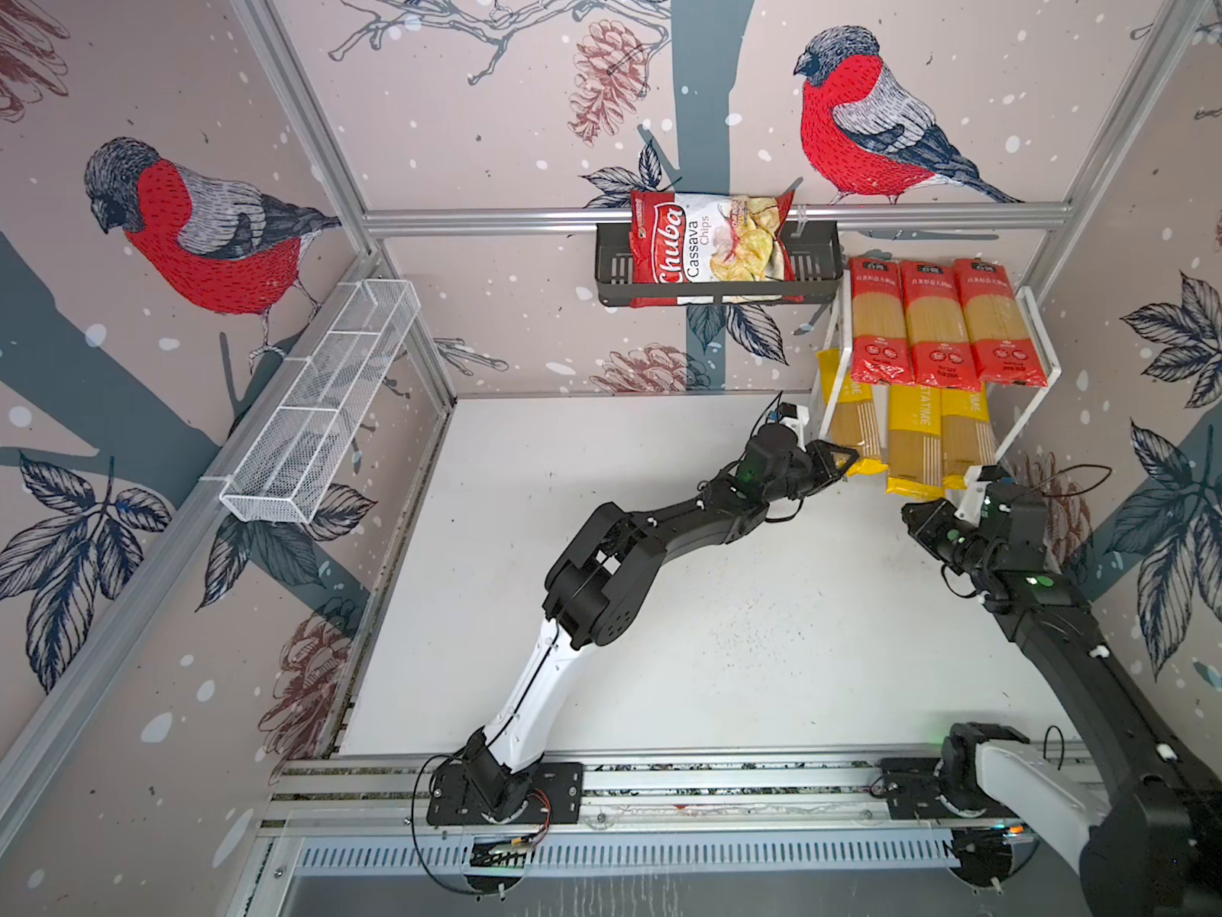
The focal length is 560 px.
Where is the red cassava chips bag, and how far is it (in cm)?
(731, 238), 88.8 cm
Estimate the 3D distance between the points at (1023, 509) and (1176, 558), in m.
0.351
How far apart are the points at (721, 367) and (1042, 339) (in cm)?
61.1
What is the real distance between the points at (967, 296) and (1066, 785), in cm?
67.0
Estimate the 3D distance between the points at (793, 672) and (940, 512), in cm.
33.2
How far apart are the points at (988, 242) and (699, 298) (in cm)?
54.9
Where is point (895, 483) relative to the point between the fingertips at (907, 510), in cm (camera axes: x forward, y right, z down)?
1.6, -1.2, -4.0
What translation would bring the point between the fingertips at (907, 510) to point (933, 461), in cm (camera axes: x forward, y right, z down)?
4.3, 5.9, -7.4
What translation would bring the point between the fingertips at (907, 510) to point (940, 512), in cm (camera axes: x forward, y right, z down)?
-10.9, -0.1, -1.2
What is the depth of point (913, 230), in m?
1.002
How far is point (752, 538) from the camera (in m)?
0.779
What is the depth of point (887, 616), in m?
0.907
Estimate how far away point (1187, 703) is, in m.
0.759
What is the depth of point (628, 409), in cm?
125.7
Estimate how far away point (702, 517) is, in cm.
68.3
